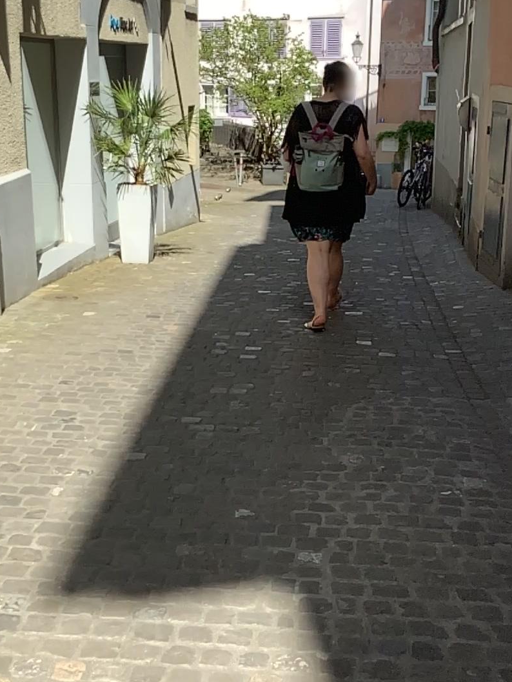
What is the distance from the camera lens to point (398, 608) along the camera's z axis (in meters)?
2.80

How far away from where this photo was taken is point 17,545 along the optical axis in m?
3.10

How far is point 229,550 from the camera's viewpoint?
314 cm

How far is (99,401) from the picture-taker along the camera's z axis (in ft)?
15.1

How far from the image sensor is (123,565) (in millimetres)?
3006

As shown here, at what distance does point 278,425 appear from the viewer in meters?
4.37

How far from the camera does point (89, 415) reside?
438cm

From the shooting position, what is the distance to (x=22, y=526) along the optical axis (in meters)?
3.24

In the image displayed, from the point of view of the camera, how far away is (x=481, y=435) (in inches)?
169
